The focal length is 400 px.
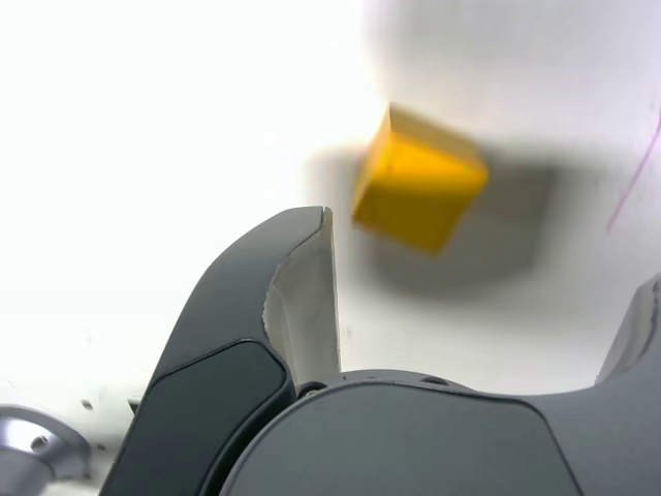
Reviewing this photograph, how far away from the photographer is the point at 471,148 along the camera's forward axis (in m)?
0.174

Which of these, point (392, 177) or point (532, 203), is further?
point (532, 203)

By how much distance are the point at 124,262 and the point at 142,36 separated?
13.2 cm

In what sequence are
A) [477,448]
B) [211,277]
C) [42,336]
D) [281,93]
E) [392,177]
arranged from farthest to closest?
[42,336] → [281,93] → [392,177] → [211,277] → [477,448]

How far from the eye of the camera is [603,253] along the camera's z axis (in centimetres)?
20.5

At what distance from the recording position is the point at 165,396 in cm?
6.6

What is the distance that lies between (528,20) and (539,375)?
8.26 inches

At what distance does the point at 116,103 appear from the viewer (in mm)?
191

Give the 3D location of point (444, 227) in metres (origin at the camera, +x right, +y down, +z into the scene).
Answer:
(0.047, -0.008, 0.162)

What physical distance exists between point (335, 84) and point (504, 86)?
71mm

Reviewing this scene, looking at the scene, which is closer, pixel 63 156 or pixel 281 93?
pixel 281 93

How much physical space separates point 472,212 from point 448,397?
158 mm

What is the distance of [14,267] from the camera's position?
258 mm

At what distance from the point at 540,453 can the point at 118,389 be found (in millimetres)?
345

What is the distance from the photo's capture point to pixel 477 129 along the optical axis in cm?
17.8

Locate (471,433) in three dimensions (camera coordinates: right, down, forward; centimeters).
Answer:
(1.9, 2.4, 5.2)

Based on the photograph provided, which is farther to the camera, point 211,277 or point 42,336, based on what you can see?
point 42,336

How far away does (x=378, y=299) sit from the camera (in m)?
0.239

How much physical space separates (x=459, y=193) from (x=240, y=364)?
113mm

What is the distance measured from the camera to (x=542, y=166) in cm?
18.4

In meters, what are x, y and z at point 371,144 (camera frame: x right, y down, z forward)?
(0.020, -0.048, 0.185)

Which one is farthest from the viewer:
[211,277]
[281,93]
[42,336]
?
[42,336]

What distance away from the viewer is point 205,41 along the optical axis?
0.171 metres
